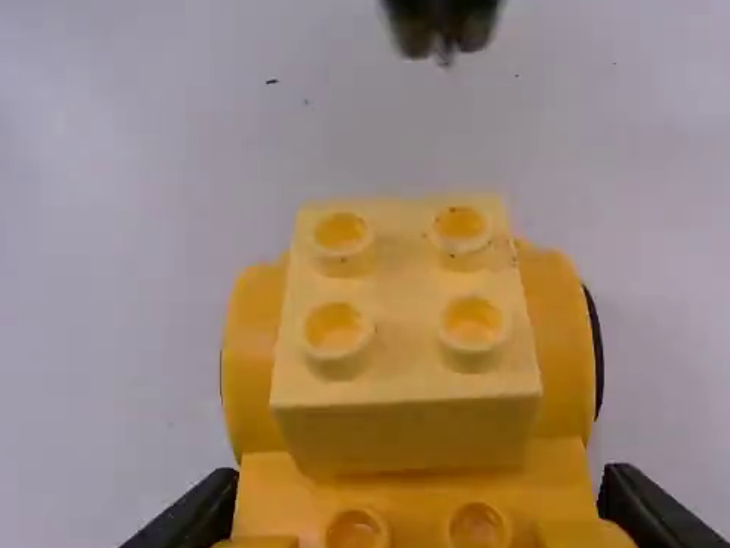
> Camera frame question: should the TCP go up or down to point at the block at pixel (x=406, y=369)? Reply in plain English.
In my own camera frame, to point at the block at pixel (x=406, y=369) I have to go up.
